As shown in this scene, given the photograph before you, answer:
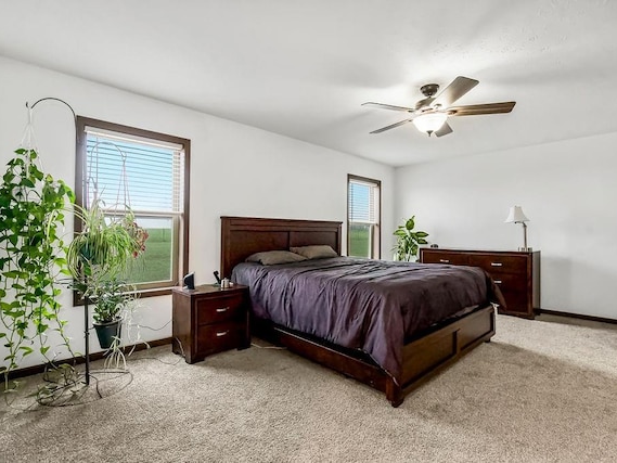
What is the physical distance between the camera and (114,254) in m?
2.42

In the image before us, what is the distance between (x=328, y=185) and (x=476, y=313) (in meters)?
2.86

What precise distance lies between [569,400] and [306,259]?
8.74 feet

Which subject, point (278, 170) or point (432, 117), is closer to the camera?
point (432, 117)

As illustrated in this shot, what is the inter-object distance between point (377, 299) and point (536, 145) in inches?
168

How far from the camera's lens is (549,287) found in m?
4.89

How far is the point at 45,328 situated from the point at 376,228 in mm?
5126

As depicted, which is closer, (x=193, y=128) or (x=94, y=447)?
(x=94, y=447)

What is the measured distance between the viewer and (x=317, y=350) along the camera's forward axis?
2.79 m

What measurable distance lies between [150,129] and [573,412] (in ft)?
13.4

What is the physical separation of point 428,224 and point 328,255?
2645 mm

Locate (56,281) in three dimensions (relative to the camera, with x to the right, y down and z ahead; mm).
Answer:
(-2130, 421, 2768)

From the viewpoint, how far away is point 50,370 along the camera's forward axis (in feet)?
8.76

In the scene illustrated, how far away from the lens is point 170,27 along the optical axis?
2183mm

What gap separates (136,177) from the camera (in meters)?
3.27

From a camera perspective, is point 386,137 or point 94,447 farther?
point 386,137

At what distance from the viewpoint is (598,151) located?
14.9 ft

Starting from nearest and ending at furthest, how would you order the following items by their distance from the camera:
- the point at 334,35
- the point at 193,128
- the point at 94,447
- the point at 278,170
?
1. the point at 94,447
2. the point at 334,35
3. the point at 193,128
4. the point at 278,170

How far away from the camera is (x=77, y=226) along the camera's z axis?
289 cm

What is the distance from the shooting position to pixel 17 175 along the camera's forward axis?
2.34m

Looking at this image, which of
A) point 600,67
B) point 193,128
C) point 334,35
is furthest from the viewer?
point 193,128

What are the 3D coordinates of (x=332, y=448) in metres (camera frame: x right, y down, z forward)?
(0.12, 1.15, 1.78)

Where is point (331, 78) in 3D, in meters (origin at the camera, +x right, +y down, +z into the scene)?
(0.19, -1.32, 2.90)
